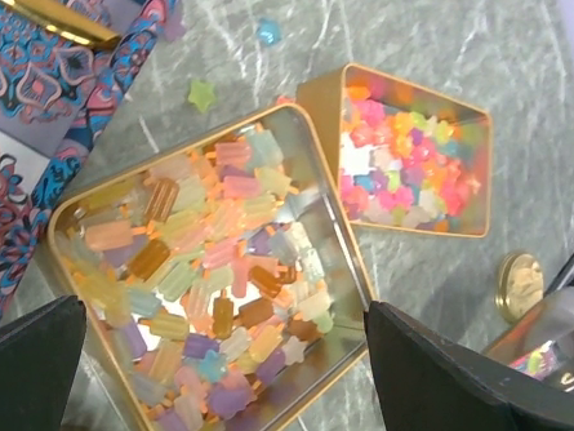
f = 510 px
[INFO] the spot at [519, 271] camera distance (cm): 58
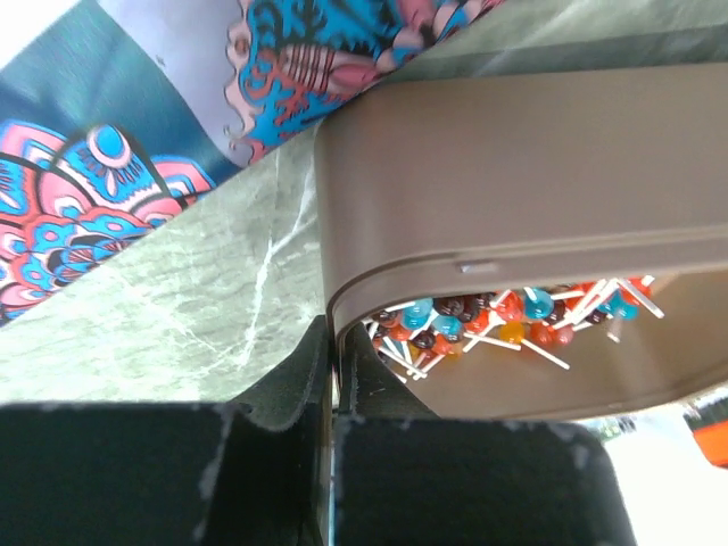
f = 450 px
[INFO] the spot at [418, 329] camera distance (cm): 20
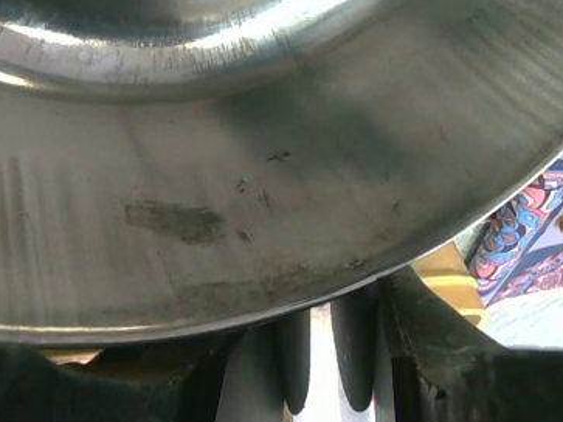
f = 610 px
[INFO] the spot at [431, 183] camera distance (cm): 10
